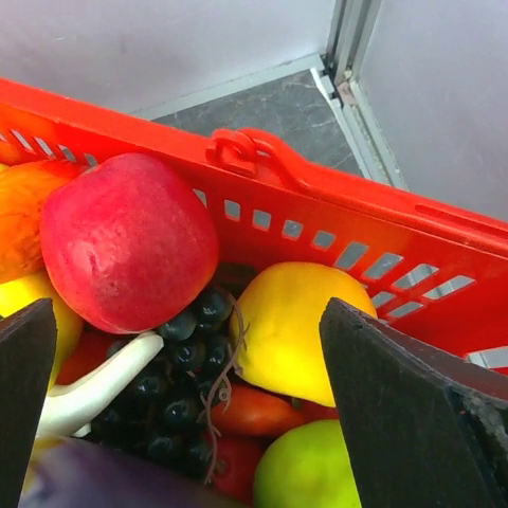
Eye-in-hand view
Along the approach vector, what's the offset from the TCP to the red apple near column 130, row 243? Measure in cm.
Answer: around 3.2 cm
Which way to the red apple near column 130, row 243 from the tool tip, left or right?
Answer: left
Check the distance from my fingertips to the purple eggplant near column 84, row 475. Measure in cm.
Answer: around 7.6 cm
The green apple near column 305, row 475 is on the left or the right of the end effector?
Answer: right
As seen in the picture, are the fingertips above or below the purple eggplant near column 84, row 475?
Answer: above
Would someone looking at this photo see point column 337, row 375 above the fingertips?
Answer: no
